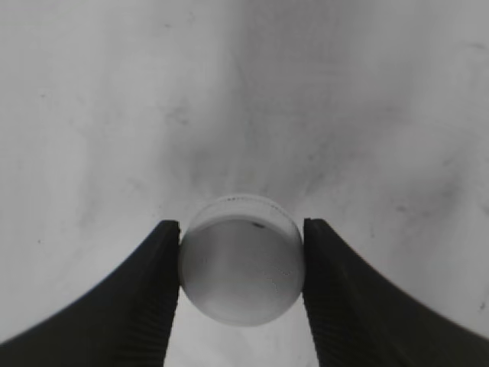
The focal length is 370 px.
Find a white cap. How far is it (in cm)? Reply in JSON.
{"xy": [242, 258], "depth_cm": 10.7}
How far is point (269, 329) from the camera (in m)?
0.147
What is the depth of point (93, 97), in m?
0.133
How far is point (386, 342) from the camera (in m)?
0.060
